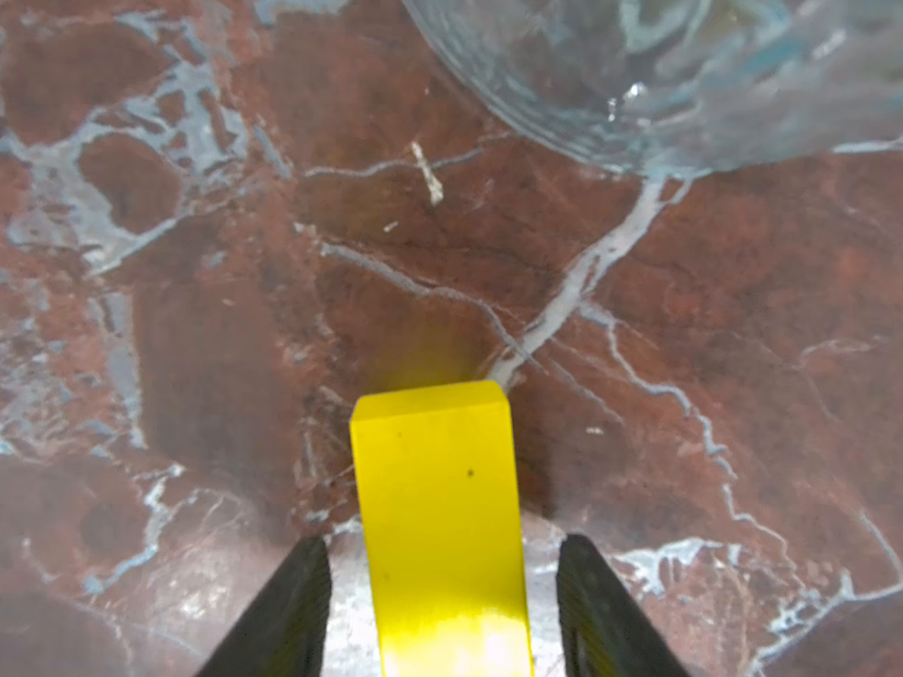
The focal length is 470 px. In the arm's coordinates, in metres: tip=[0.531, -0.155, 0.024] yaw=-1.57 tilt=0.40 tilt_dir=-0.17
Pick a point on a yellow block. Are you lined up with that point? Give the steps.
Yellow block: pixel (435, 464)
Spot straight below the gripper: (444, 560)
Gap right in the picture: about -0.002 m
Gap up in the picture: about 0.023 m
Picture right, in the arm's axes = (cos(yaw), sin(yaw)) = (cos(-1.57), sin(-1.57)) = (0.001, -1.000)
Picture up, in the arm's axes = (-sin(yaw), cos(yaw)) = (1.000, 0.001)
Move = gap right * picture right + gap up * picture up = -0.002 * (0.001, -1.000) + 0.023 * (1.000, 0.001) = (0.023, 0.002) m
New position = tip + move = (0.531, -0.155) + (0.023, 0.002) = (0.554, -0.153) m
Length of the move = sqrt(0.023^2 + 0.002^2) = 0.023 m
Lined up (within 0.02 m)? 0.023 >= 0.02, so no
